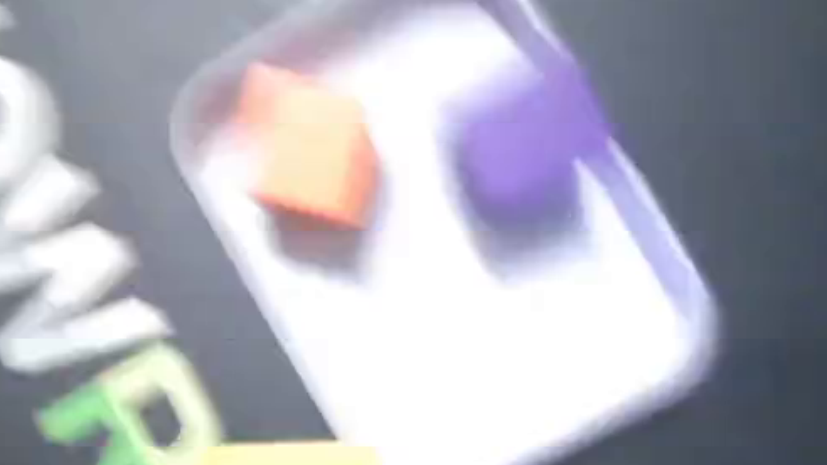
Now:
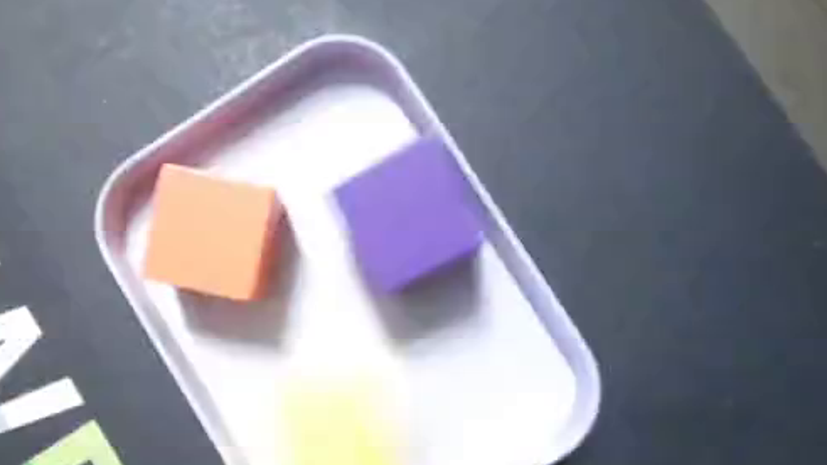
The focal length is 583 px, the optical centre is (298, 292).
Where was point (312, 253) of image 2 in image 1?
[402, 174]
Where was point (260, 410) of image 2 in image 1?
[339, 338]
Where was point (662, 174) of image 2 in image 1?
[783, 102]
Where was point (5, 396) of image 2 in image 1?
[72, 314]
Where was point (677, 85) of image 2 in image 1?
[801, 8]
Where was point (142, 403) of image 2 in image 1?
[215, 327]
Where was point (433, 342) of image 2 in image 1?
[528, 273]
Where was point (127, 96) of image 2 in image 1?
[210, 0]
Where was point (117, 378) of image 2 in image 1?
[189, 299]
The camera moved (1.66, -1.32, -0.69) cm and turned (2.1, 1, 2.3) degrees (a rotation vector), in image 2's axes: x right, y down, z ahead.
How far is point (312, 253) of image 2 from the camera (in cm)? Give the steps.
Same point in image 1: (402, 174)
Lens distortion: small
Corrected for the turn = (402, 174) rotated by (-2.1, -1, -2.3) degrees = (387, 193)
Disparity in x = 387 - 312 = 75 px
Pixels from centre = 387 - 298 = 89 px
Depth = (focal length * move right - pixels from centre * move ahead) / disparity = (583 * 1.66 - 89 * (-0.69)) / 75 = (967.78 - (-61.41)) / 75 = 1029.19 / 75 = 13.7 cm
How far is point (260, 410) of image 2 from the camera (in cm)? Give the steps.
Same point in image 1: (339, 338)
Lens distortion: small
Corrected for the turn = (339, 338) rotated by (-2.1, -1, -2.3) degrees = (331, 358)
Disparity in x = 331 - 260 = 71 px
Pixels from centre = 331 - 298 = 33 px
Depth = (focal length * move right - pixels from centre * move ahead) / disparity = (583 * 1.66 - 33 * (-0.69)) / 71 = (967.78 - (-22.77)) / 71 = 990.55 / 71 = 14.0 cm
